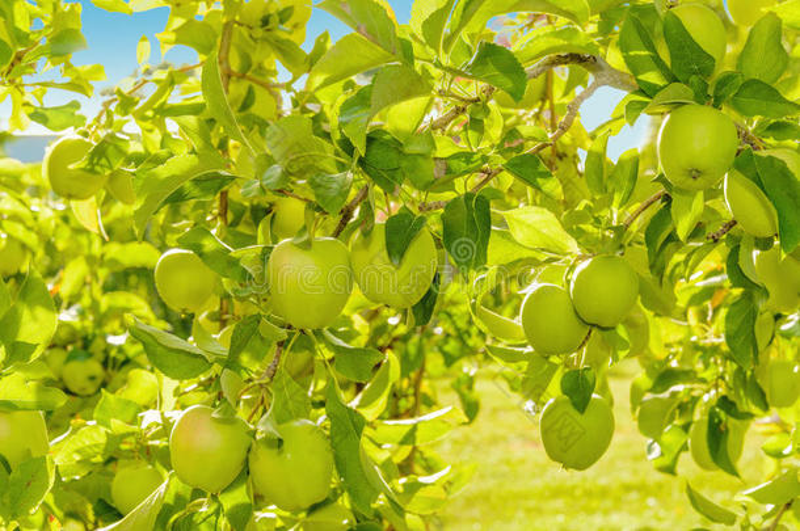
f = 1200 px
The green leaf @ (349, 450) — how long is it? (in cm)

11.5cm

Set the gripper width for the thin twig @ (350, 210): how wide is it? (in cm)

1.0cm

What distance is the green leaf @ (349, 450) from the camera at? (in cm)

102.1cm

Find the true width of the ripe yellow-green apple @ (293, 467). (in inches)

2.8in

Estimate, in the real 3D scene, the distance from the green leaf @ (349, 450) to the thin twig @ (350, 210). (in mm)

205mm

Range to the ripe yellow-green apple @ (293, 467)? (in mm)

976mm

